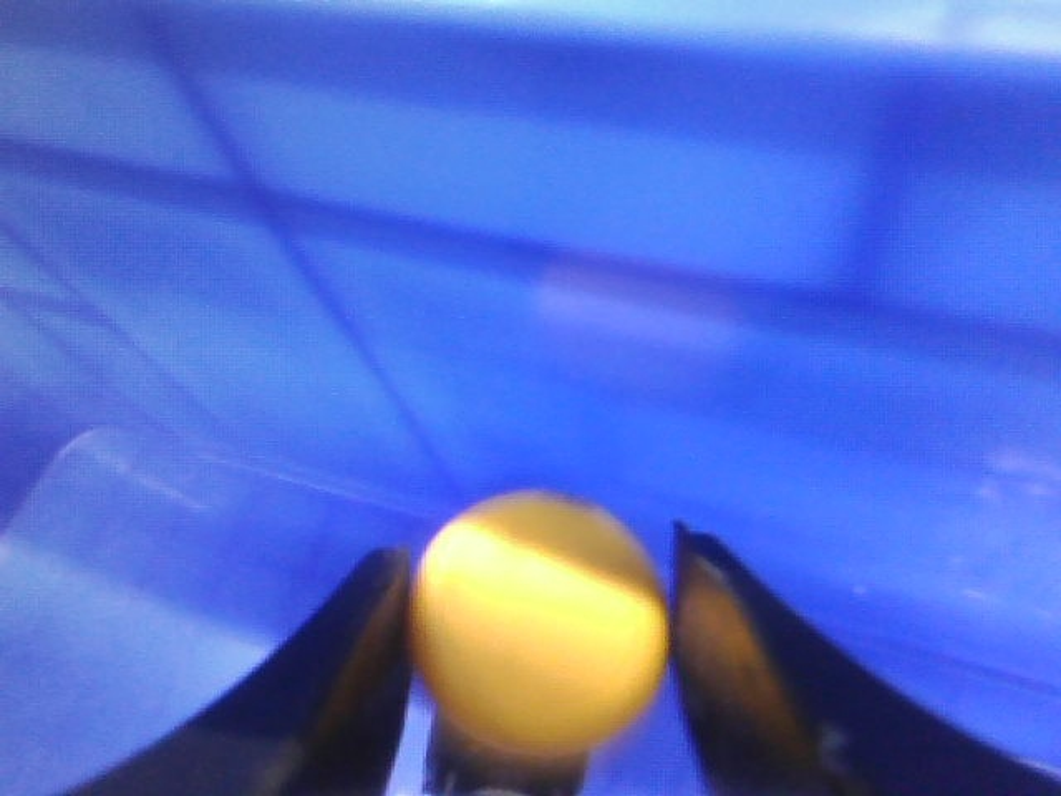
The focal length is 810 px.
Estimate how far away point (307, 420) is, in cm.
17.7
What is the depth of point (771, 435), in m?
0.11
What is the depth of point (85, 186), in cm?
11.6
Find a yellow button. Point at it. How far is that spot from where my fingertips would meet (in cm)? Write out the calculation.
Where the fingertips would meet: at (546, 603), depth ~ 11.7 cm
Yellow button: at (539, 609), depth ~ 10.9 cm
Ahead = object depth - fingertip depth = 10.9 - 11.7 = -0.8 cm
Right of the fingertips ~ -0.1 cm
Down from the fingertips ~ -0.1 cm
Total distance = sqrt(ahead**2 + right**2 + down**2) = sqrt((-0.8)**2 + (-0.1)**2 + (-0.1)**2) = 0.8 cm
